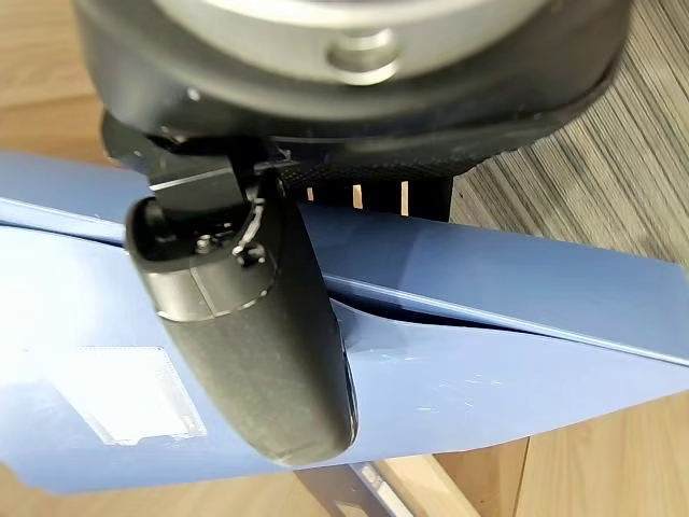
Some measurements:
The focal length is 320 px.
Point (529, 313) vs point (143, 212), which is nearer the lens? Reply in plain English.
Point (143, 212), I think.
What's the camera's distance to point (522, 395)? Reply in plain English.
It's roughly 12.0 centimeters from the lens.
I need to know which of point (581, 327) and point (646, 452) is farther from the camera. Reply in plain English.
Point (646, 452) is deeper.
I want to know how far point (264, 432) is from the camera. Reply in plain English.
Approximately 8.0 centimeters.
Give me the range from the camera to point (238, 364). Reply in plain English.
6.7 centimeters.
